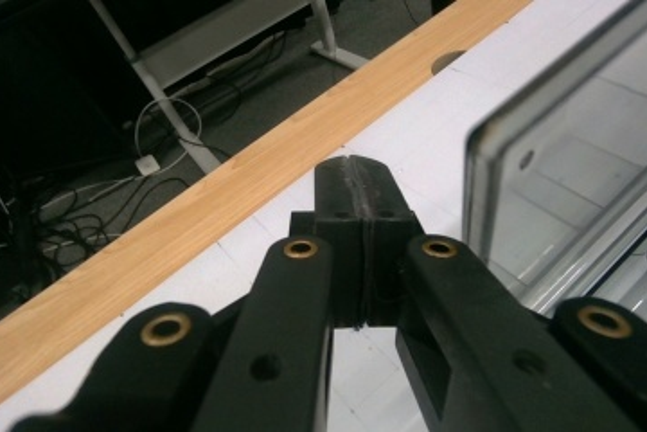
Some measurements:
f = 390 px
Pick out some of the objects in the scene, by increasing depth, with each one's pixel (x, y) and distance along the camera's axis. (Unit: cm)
- black cable: [90, 240]; 138.8 cm
- black cable: [155, 116]; 150.9 cm
- white power adapter: [148, 164]; 152.4 cm

